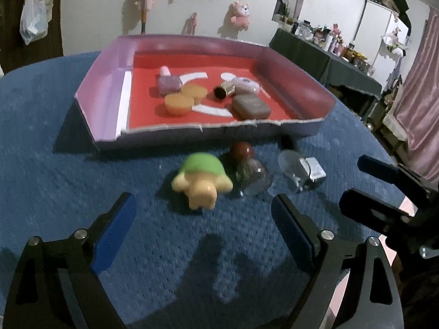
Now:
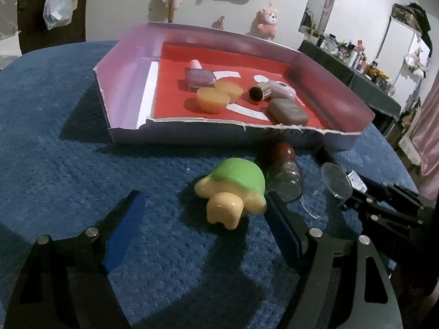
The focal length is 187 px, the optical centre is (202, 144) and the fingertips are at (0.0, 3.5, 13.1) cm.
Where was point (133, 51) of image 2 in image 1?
[108, 64]
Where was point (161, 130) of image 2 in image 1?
[134, 138]
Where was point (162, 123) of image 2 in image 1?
[133, 134]
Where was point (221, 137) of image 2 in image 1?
[184, 138]
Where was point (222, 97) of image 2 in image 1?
[187, 101]
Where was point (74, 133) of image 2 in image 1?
[65, 146]
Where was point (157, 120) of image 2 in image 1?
[130, 131]
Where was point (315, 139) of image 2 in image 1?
[274, 130]
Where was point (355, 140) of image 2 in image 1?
[321, 125]
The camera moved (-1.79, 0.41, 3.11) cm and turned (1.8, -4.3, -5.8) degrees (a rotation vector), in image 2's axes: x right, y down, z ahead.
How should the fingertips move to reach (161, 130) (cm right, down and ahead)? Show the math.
In image 1: (134, 138)
Lens distortion: too large to triangulate
Estimated depth ≈ 13.2 cm
Right of the camera = (x - centre x) · depth / focal length = (161 - 202) · 13.2 / 187 = -2.9 cm
Down from the camera = (y - centre y) · depth / focal length = (130 - 144) · 13.2 / 187 = -1.0 cm
Offset = (right, down, depth) - fingertips = (-2.9, -1.0, 13.2) - (0.0, 3.5, 13.1) = (-2.9, -4.5, 0.1) cm
Would closing now pinch that exact spot? no
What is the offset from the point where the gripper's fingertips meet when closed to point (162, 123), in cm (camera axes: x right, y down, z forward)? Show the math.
In image 1: (133, 134)
Lens distortion: too large to triangulate
Estimated depth ≈ 12.3 cm
Right of the camera = (x - centre x) · depth / focal length = (162 - 202) · 12.3 / 187 = -2.6 cm
Down from the camera = (y - centre y) · depth / focal length = (123 - 144) · 12.3 / 187 = -1.4 cm
Offset = (right, down, depth) - fingertips = (-2.6, -1.4, 12.3) - (0.0, 3.5, 13.1) = (-2.6, -4.9, -0.8) cm
Would closing now pinch that exact spot? no
